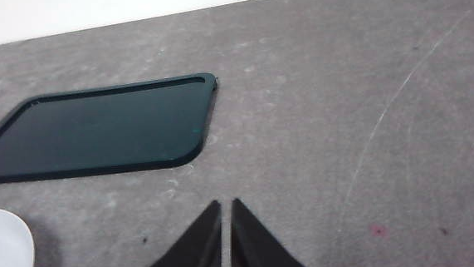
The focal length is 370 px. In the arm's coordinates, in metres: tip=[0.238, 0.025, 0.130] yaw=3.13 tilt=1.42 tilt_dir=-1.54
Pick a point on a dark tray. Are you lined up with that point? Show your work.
Dark tray: at (93, 131)
Spot straight below the gripper: below the picture
Offset right in the picture ≈ -0.169 m
Offset up in the picture ≈ 0.253 m
Picture right, in the arm's axes = (cos(yaw), sin(yaw)) = (cos(3.13), sin(3.13)) = (-1.000, 0.012)
Picture up, in the arm's axes = (-sin(yaw), cos(yaw)) = (-0.012, -1.000)
Move = offset right × picture right + offset up × picture up = -0.169 × (-1.000, 0.012) + 0.253 × (-0.012, -1.000) = (0.166, -0.255) m
New position = tip + move = (0.238, 0.025) + (0.166, -0.255) = (0.404, -0.230) m
Length of the move = √(0.166² + (-0.255)²) = 0.304 m
Lined up (within 0.02 m)? 0.304 ≥ 0.02, so no
